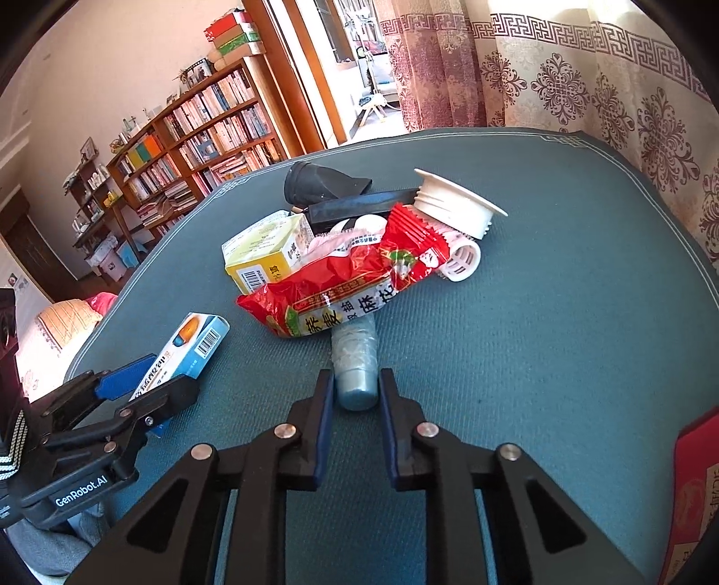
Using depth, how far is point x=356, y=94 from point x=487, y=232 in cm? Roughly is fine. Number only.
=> 390
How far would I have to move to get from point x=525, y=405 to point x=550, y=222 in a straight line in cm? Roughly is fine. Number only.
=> 15
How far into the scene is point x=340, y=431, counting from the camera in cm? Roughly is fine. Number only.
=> 12
